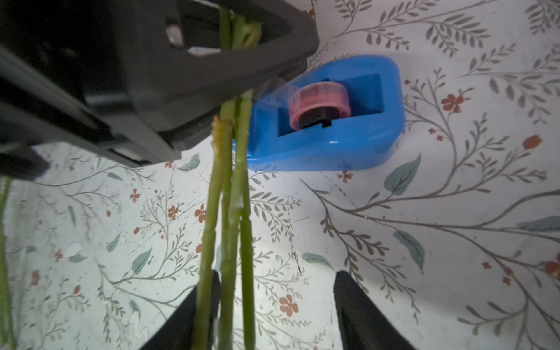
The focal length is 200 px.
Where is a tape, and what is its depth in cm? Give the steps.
Location: (321, 103)
Opposite edges: (288, 109), (349, 100)
Apparent size = √((349 − 288)² + (109 − 100)²) = 62 px
Real size ≈ 3.4 cm
Distance from the camera = focal length × real size ÷ apparent size = 200 × 3.4 ÷ 62 = 11.0 cm
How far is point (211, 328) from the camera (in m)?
0.077
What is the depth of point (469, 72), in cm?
13.9
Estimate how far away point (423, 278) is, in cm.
12.7
